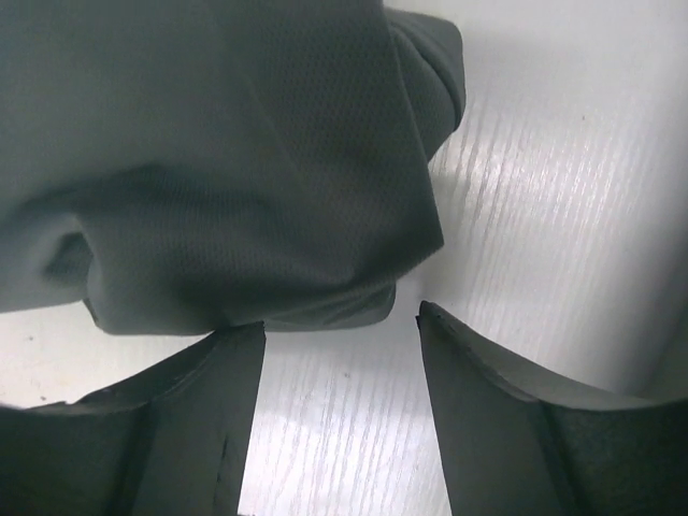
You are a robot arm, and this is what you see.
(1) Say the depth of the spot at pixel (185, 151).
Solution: about 116 mm
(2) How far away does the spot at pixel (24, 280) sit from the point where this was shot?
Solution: about 146 mm
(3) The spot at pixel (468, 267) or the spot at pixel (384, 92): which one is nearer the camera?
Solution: the spot at pixel (384, 92)
